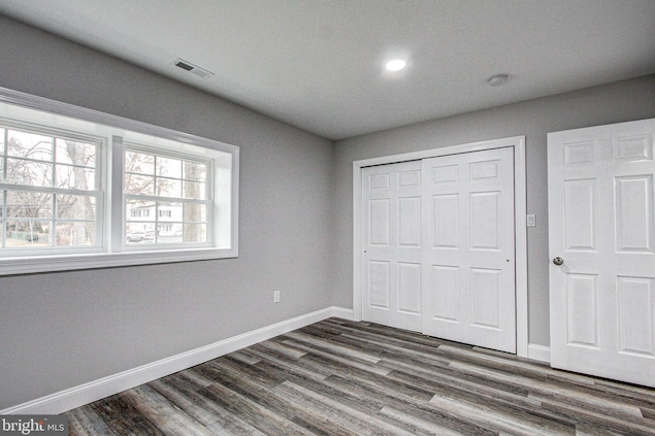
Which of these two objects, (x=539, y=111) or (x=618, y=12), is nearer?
(x=618, y=12)

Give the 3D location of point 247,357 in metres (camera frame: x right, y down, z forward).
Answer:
(-0.76, 1.32, 3.13)

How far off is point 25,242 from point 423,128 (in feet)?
12.4

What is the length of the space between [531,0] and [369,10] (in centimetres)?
90

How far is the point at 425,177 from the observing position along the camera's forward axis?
387cm

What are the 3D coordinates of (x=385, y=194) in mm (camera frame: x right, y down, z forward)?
(741, -304, 4240)

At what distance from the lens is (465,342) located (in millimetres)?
3527

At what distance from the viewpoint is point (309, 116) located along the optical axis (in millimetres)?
3730

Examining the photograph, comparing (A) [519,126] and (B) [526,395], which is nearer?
(B) [526,395]

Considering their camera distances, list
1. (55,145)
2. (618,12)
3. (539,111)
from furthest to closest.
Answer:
(539,111), (55,145), (618,12)

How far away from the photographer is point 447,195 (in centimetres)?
371

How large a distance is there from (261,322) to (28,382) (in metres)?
1.93

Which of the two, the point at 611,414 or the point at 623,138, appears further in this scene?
the point at 623,138

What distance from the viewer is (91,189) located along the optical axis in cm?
253

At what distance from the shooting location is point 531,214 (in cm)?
319

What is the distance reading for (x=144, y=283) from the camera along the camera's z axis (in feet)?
8.62

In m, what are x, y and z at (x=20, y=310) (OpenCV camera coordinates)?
(-1.90, 0.57, 2.04)

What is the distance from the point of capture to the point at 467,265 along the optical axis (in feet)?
11.7

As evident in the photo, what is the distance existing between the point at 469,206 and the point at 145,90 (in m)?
3.25

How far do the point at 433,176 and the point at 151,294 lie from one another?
3.08m

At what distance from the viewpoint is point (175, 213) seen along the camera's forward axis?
3064mm

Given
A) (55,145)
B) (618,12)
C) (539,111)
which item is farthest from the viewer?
(539,111)

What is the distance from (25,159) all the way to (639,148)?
14.9 ft
